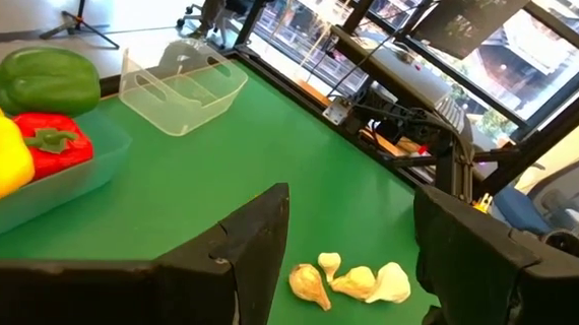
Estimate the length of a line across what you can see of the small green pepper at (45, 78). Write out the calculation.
True size ~ 6.8 cm
Opposite edges: (44, 112), (46, 47)
Apparent size = sqrt((46 - 44)**2 + (112 - 47)**2) = 65 px
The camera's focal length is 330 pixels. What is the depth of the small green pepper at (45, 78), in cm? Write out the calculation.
Depth = focal length * true size / apparent size = 330 * 6.8 / 65 = 34.5 cm
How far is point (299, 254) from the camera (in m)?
0.488
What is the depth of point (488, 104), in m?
3.443
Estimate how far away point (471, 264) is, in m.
0.070
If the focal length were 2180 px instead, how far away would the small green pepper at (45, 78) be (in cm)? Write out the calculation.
Depth = focal length * true size / apparent size = 2180 * 6.8 / 65 = 228.1 cm
